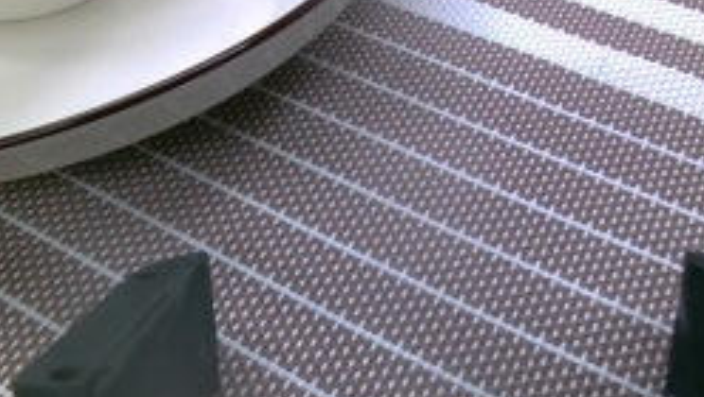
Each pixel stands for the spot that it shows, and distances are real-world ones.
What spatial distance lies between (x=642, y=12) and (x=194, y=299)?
0.415ft

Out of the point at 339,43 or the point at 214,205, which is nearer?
the point at 214,205

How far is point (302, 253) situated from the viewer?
11.5 centimetres

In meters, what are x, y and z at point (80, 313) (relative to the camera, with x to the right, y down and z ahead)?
(-0.047, 0.020, 0.110)

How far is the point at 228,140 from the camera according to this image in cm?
13.1

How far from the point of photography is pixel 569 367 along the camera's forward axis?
10.0 centimetres

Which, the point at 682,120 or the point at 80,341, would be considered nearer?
the point at 80,341

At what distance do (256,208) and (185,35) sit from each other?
0.150 ft

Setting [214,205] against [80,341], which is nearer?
[80,341]

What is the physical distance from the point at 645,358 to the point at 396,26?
0.301 ft

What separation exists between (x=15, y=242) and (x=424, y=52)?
0.306ft

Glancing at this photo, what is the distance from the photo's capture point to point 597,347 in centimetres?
10.1

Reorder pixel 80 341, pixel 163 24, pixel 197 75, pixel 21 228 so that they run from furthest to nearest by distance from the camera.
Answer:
pixel 163 24 > pixel 21 228 > pixel 197 75 > pixel 80 341

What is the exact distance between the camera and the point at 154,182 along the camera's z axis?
4.98 inches

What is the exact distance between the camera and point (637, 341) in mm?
102

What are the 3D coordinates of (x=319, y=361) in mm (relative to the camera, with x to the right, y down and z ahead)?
(-5, 28, 103)

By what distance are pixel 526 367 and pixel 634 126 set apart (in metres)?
0.06

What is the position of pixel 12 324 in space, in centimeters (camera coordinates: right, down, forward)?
(-6.0, 2.2, 11.0)

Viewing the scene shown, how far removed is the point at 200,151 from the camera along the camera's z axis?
13.0 centimetres

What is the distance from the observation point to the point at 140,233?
0.393ft

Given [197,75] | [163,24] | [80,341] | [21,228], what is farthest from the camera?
[163,24]

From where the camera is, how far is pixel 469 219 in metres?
0.12

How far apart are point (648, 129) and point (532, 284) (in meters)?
0.05
